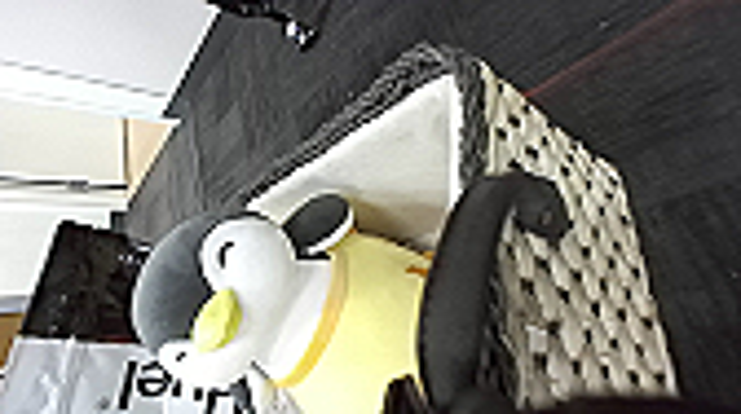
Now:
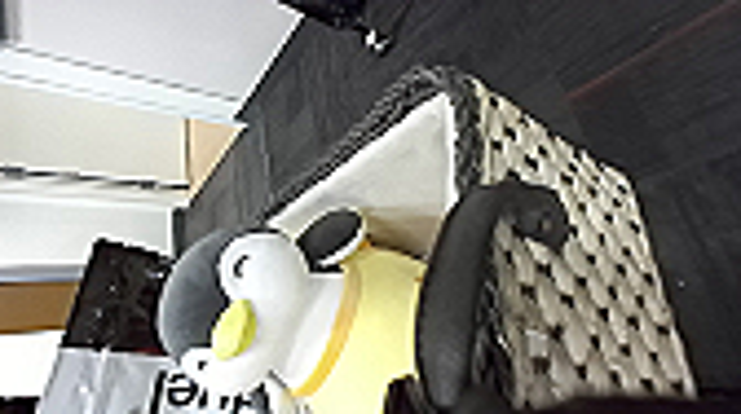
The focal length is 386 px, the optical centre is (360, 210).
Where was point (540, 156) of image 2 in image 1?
[542, 146]
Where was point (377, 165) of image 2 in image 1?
[370, 148]
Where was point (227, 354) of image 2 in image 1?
[209, 346]
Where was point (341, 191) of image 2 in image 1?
[330, 174]
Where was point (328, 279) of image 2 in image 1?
[315, 267]
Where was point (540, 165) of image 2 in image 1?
[541, 155]
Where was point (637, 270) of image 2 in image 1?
[626, 264]
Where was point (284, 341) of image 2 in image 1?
[272, 335]
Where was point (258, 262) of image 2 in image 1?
[243, 249]
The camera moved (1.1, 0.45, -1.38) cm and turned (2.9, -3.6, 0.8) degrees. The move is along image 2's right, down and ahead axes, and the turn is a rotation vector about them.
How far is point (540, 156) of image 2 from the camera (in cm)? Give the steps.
Match in image 1: (542, 146)
Lens distortion: small
Corrected for the turn = (542, 146) rotated by (-2.9, 3.6, -0.8) degrees = (570, 161)
Parallax in x = 570 - 540 = 30 px
Pixels from centre = 570 - 360 = 210 px
Depth = (focal length * move right - pixels from centre * move ahead) / parallax = (386 * 1.1 - 210 * (-1.38)) / 30 = (424.6 - (-289.8)) / 30 = 714.4 / 30 = 23.8 cm
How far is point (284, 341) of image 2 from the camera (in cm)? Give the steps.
Match in image 1: (272, 335)
Lens distortion: small
Corrected for the turn = (272, 335) rotated by (-2.9, 3.6, -0.8) degrees = (298, 356)
Parallax in y = 356 - 341 = 15 px
Pixels from centre = 356 - 210 = 146 px
Depth = (focal length * move down - pixels from centre * move ahead) / parallax = (386 * 0.45 - 146 * (-1.38)) / 15 = (173.7 - (-201.48)) / 15 = 375.18 / 15 = 25.0 cm
